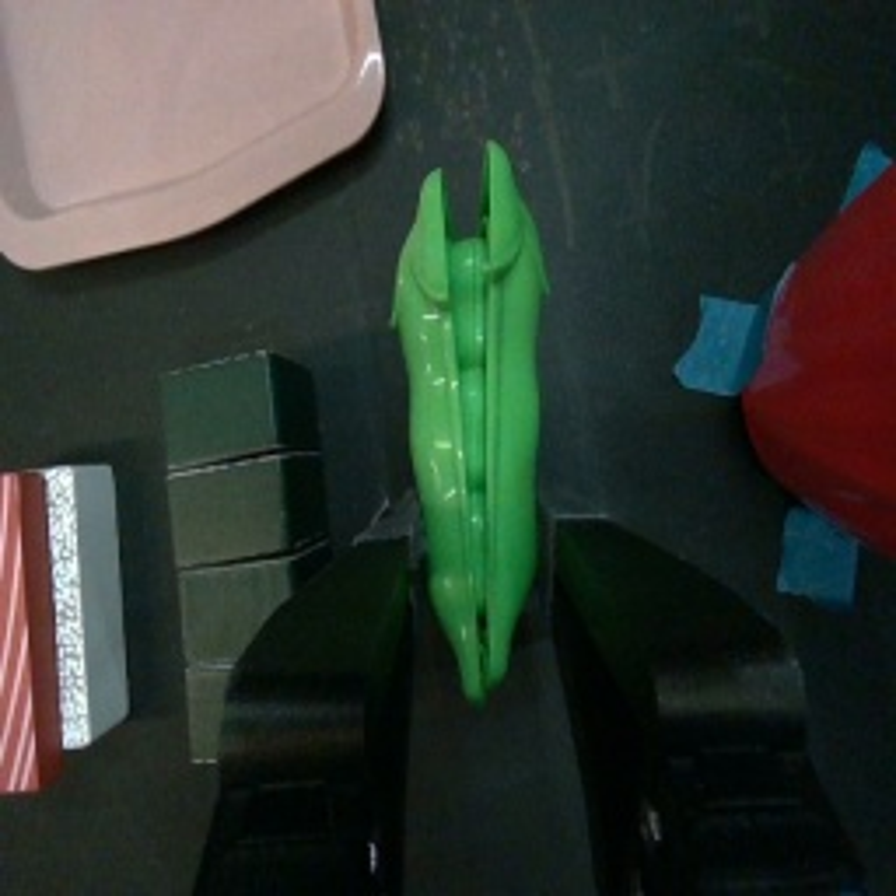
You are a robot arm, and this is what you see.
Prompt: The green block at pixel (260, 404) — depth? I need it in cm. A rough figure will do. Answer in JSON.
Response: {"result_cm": 16}

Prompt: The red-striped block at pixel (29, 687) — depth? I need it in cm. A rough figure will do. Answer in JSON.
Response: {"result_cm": 17}

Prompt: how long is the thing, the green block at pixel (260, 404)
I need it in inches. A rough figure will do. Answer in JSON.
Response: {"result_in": 2}

